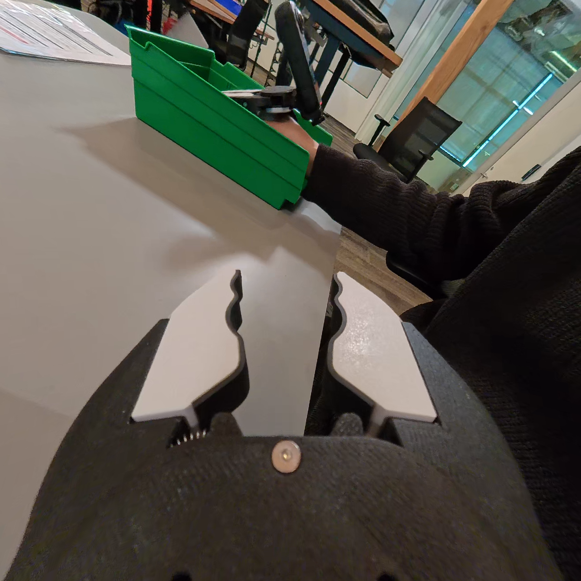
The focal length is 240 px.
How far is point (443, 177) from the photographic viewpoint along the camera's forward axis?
428.7cm

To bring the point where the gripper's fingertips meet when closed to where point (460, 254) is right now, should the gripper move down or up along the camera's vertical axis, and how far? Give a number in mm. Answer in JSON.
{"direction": "up", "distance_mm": 42}

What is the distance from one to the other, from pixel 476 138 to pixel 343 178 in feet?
17.288

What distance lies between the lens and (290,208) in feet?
1.417

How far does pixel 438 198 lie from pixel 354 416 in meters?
0.412

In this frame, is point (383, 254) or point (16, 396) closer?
point (16, 396)

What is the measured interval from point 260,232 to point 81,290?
0.211 m

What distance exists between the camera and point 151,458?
0.053 meters

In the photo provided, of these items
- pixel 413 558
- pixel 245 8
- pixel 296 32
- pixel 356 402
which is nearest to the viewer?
pixel 413 558

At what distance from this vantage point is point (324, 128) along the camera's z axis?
16.009 feet

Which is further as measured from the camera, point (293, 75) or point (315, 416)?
point (293, 75)

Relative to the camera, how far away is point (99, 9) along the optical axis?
6.826 feet

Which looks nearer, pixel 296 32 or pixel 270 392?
pixel 270 392

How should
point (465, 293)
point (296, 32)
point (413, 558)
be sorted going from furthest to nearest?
point (296, 32), point (465, 293), point (413, 558)

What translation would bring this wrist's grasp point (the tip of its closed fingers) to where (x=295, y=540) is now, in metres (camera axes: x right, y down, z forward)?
(0.002, 0.050, -0.105)

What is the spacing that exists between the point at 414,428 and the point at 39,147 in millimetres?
393

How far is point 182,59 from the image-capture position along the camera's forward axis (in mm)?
407

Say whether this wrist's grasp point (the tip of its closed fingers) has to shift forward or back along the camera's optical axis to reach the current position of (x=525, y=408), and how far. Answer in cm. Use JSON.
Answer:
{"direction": "forward", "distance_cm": 3.6}

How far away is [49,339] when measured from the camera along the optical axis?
0.156 metres

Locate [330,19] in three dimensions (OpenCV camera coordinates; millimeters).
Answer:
(207, -1409, 1268)

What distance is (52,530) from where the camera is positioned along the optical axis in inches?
1.72

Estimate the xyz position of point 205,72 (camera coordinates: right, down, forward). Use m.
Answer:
(-0.164, -0.420, 0.470)

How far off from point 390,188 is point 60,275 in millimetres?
393

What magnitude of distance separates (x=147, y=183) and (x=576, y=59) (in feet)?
17.791

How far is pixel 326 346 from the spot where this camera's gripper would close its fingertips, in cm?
17.1

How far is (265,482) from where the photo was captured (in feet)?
0.152

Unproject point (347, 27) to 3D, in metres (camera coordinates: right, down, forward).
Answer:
(0.294, -1.355, 1.258)
